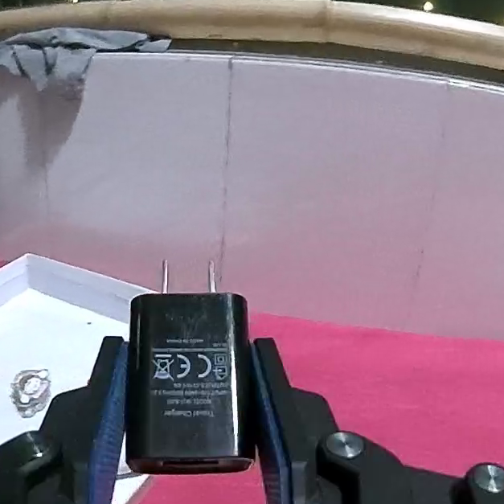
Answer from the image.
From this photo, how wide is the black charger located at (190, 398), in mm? 28 millimeters.
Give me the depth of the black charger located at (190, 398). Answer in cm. 10.6 centimeters.
